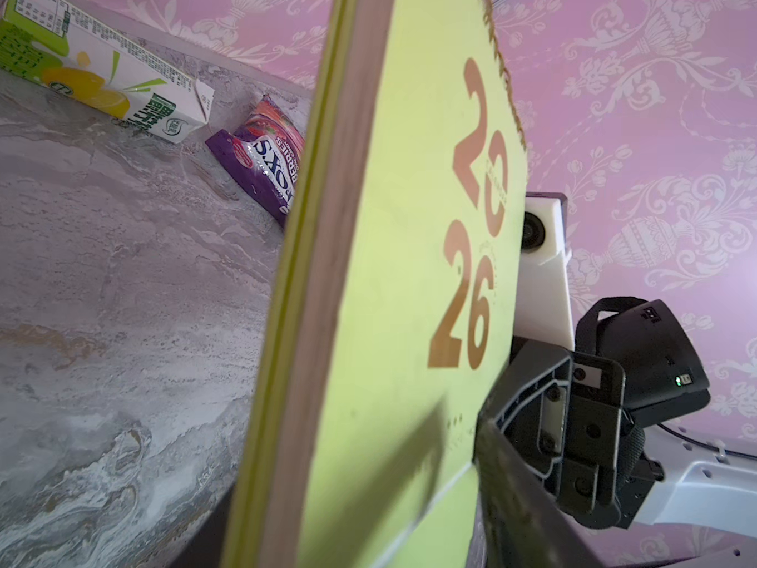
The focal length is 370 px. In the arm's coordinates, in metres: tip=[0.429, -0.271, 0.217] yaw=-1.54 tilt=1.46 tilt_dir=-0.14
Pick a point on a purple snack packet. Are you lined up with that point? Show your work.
Purple snack packet: pixel (258, 153)
Spot straight below the gripper: (3, 567)
Error right in the image ~ -0.004 m
Error up in the image ~ 0.310 m
Image right, in the arm's axes = (cos(yaw), sin(yaw)) = (cos(-1.54), sin(-1.54)) = (0.031, -1.000)
Image up, in the arm's axes = (-sin(yaw), cos(yaw)) = (1.000, 0.031)
Move = error right * image right + error up * image up = -0.004 * (0.031, -1.000) + 0.310 * (1.000, 0.031) = (0.310, 0.014) m
Target = tip + move = (0.429, -0.271) + (0.310, 0.014) = (0.739, -0.257) m
Length of the move = sqrt(0.310**2 + 0.014**2) = 0.310 m
Lined up (within 0.02 m)? 0.310 >= 0.02, so no
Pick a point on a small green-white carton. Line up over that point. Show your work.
Small green-white carton: pixel (36, 37)
Spot straight below the gripper: (3, 567)
Error right in the image ~ -0.156 m (as if seen from straight overhead; perspective puts the point's pixel right of the landing spot)
Error up in the image ~ 0.205 m
Image right, in the arm's axes = (cos(yaw), sin(yaw)) = (cos(-1.54), sin(-1.54)) = (0.031, -1.000)
Image up, in the arm's axes = (-sin(yaw), cos(yaw)) = (1.000, 0.031)
Move = error right * image right + error up * image up = -0.156 * (0.031, -1.000) + 0.205 * (1.000, 0.031) = (0.200, 0.162) m
Target = tip + move = (0.429, -0.271) + (0.200, 0.162) = (0.629, -0.109) m
Length of the move = sqrt(0.200**2 + 0.162**2) = 0.257 m
Lined up before moving (within 0.02 m)? 0.257 >= 0.02, so no
